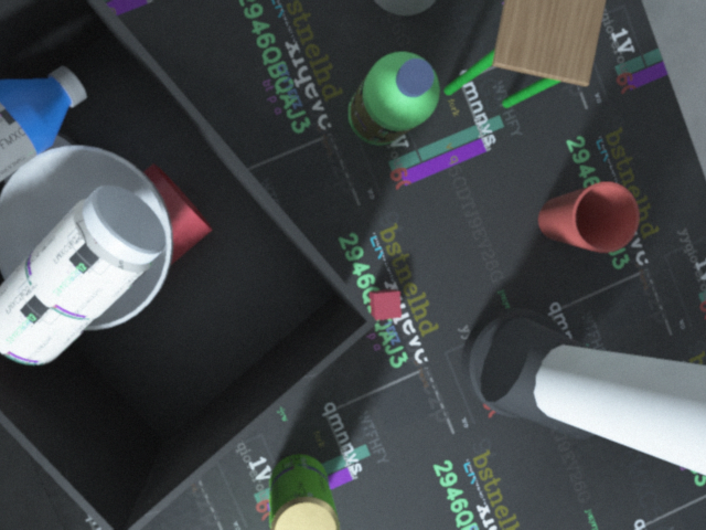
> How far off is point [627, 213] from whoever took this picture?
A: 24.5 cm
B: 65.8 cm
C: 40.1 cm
B: 65.8 cm
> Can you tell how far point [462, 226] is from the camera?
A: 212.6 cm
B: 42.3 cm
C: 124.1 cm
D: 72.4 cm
D: 72.4 cm
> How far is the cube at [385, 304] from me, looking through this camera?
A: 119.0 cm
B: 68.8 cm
B: 68.8 cm
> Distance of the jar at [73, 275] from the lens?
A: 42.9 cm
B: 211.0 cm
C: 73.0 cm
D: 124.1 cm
A: 42.9 cm
